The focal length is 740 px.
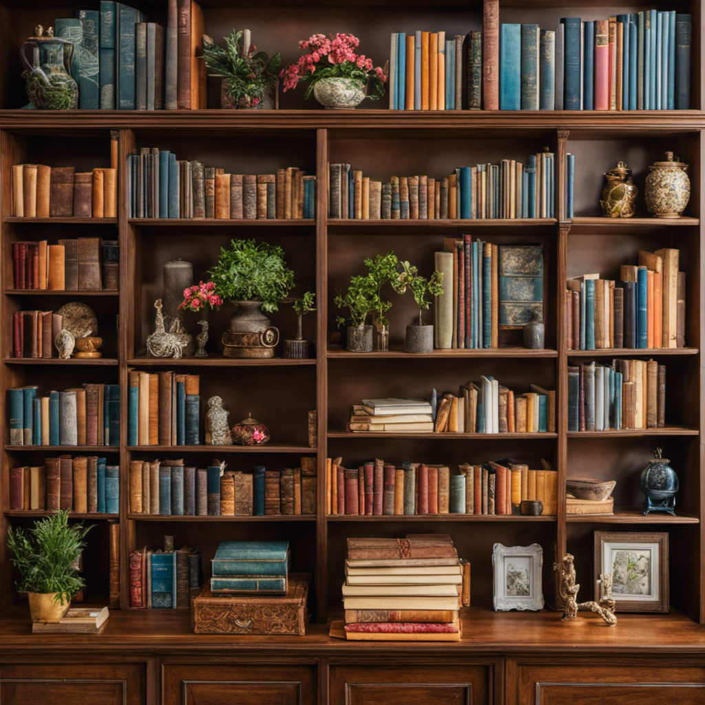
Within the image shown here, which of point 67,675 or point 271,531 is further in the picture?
point 271,531

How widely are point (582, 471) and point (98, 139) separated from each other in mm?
2697

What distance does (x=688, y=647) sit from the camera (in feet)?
9.21

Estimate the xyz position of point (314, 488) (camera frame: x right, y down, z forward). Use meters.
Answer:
(-0.16, 0.59, 3.17)

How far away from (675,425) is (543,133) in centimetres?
141

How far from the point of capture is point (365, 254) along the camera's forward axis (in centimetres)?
339

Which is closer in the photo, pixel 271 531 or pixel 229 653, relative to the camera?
pixel 229 653

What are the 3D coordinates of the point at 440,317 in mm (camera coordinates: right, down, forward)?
(379, -153, 3174)

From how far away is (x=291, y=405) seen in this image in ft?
11.3

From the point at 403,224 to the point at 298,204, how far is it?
0.46 m

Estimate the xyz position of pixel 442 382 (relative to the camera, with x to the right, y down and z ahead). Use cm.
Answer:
(42, 14, 343)

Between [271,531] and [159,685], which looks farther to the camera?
[271,531]

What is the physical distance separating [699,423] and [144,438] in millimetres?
2360

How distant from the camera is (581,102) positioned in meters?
3.11

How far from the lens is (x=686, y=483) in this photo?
128 inches

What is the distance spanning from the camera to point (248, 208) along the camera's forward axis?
10.3 feet

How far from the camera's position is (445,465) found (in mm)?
3324

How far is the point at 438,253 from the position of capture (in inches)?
126

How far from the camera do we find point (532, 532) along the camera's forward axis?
3.41 m

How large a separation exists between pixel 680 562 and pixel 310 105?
2.64 m

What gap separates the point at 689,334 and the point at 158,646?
8.30 feet
